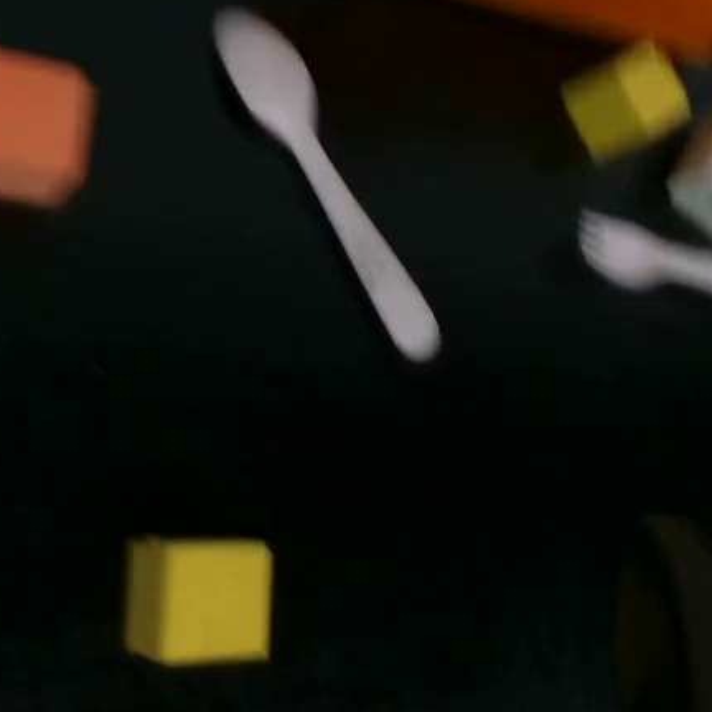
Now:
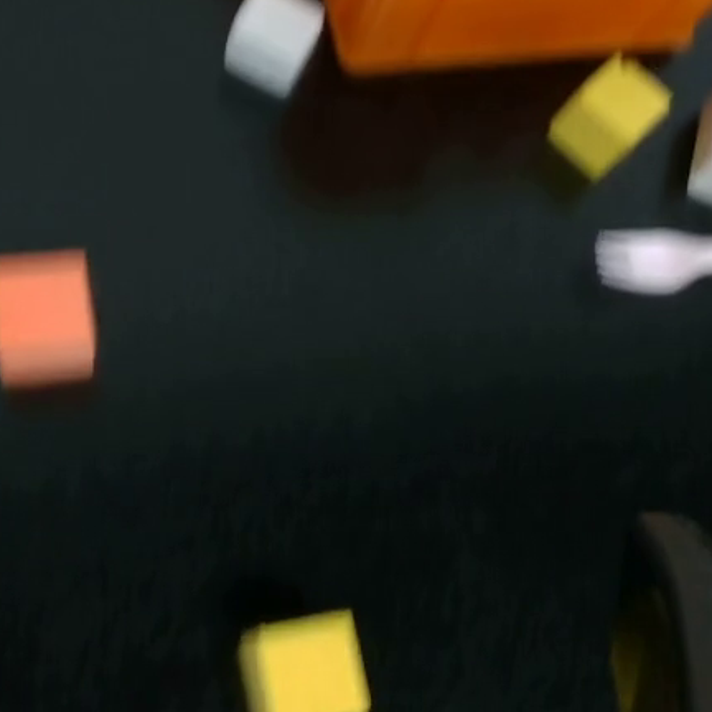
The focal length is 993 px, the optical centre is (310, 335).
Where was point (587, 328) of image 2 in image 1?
[546, 299]
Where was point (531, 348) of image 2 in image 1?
[492, 304]
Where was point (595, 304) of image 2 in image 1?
[560, 283]
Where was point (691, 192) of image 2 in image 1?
[665, 193]
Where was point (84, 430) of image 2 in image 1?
[19, 260]
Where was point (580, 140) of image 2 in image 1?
[586, 108]
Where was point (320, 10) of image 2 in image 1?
out of view
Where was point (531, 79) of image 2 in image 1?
[550, 31]
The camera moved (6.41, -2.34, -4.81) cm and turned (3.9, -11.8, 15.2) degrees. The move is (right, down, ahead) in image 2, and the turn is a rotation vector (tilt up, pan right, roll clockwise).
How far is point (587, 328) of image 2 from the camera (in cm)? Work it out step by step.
In image 1: (546, 299)
Lens distortion: small
Without the rotation = (546, 299) rotated by (-3.9, 11.8, -15.2) degrees = (763, 273)
Disparity in x = 763 − 587 = 176 px
Pixels from centre = 763 − 310 = 453 px
Depth = (focal length × move right − pixels from centre × move ahead) ÷ disparity = (993 × 6.41 − 453 × (-4.81)) ÷ 176 = (6365.13 − (-2178.93)) ÷ 176 = 8544.06 ÷ 176 = 48.5 cm
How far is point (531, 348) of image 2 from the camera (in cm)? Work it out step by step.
In image 1: (492, 304)
Lens distortion: small
Without the rotation = (492, 304) rotated by (-3.9, 11.8, -15.2) degrees = (705, 294)
Disparity in x = 705 − 531 = 174 px
Pixels from centre = 705 − 310 = 395 px
Depth = (focal length × move right − pixels from centre × move ahead) ÷ disparity = (993 × 6.41 − 395 × (-4.81)) ÷ 174 = (6365.13 − (-1899.95)) ÷ 174 = 8265.08 ÷ 174 = 47.5 cm
